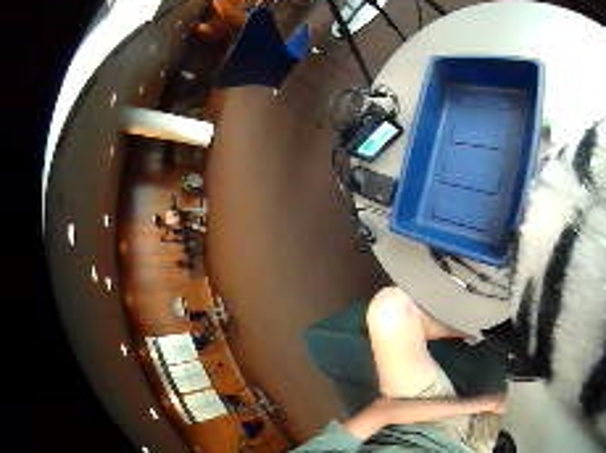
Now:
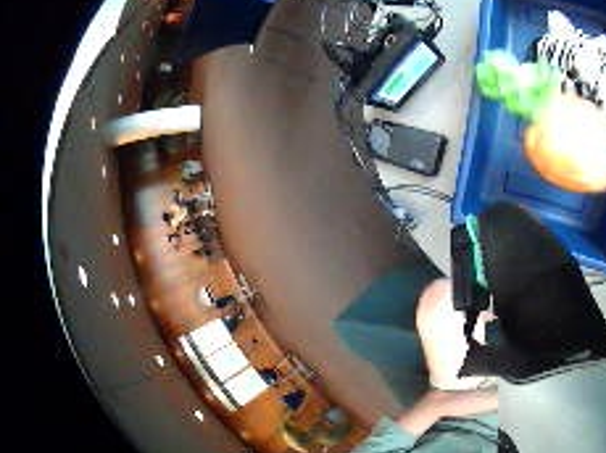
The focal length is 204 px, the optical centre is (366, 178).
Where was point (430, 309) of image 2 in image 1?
[379, 311]
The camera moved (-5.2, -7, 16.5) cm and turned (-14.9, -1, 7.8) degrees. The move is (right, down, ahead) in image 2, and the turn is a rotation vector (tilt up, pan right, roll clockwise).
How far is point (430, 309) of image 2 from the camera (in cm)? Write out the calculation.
Match in image 1: (379, 311)
Lens distortion: too large to triangulate
Depth by eye ≈ 34.8 cm
